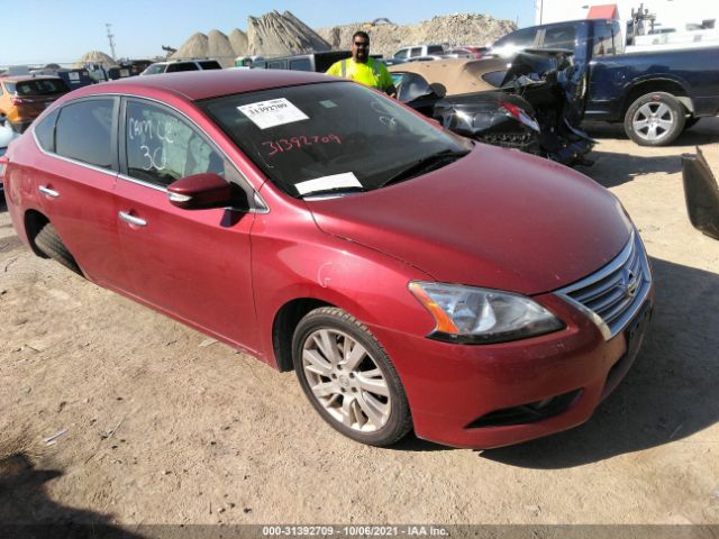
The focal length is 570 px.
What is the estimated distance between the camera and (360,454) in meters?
2.62

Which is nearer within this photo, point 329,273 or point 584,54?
point 329,273

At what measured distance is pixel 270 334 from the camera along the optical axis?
2762 mm

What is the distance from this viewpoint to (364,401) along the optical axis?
2543 mm

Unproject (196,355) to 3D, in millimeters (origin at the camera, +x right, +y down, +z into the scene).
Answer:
(-1019, 536, 3531)

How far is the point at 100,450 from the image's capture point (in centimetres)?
277

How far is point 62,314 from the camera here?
424cm

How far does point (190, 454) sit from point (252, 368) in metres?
0.72

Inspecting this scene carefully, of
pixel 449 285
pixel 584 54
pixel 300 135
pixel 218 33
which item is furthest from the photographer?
pixel 218 33

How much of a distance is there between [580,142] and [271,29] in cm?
6201

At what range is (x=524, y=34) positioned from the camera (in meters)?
10.2

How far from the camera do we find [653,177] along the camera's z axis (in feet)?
21.7

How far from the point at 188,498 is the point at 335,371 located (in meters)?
0.83

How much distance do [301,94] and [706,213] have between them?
3490 millimetres

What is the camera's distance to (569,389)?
220cm

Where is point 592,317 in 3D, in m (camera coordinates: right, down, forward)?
(0.91, 0.19, 2.20)

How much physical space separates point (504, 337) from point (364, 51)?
4843 millimetres

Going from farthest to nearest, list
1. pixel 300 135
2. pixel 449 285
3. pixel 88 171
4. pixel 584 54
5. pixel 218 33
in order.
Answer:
1. pixel 218 33
2. pixel 584 54
3. pixel 88 171
4. pixel 300 135
5. pixel 449 285

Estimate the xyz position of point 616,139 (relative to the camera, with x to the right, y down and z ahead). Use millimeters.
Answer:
(4077, -2061, 9000)

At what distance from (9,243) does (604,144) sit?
8.13 m

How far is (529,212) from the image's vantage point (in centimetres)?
261

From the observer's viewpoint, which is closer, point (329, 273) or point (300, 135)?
point (329, 273)

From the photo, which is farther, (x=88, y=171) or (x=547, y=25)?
(x=547, y=25)
